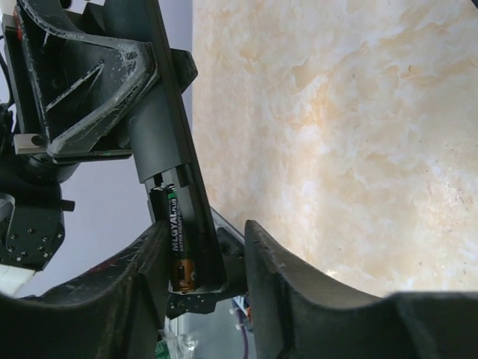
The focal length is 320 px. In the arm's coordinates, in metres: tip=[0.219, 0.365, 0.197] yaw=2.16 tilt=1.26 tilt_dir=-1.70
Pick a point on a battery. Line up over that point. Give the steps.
Battery: pixel (183, 265)
Where the gripper would land: (450, 193)
Error right in the image ≈ 0.010 m, ignoring height (the point only appears left of the landing spot because of the viewpoint)
Error up in the image ≈ -0.012 m
Image right, in the arm's axes = (cos(yaw), sin(yaw)) = (cos(2.16), sin(2.16)) = (-0.556, 0.831)
Image up, in the arm's axes = (-sin(yaw), cos(yaw)) = (-0.831, -0.556)
Move = error right × image right + error up × image up = 0.010 × (-0.556, 0.831) + (-0.012) × (-0.831, -0.556) = (0.004, 0.015) m
Target = tip + move = (0.219, 0.365) + (0.004, 0.015) = (0.223, 0.380) m
Distance to move = √(0.004² + 0.015²) = 0.016 m
Lined up to begin with (within 0.02 m)? 0.016 < 0.02, so yes
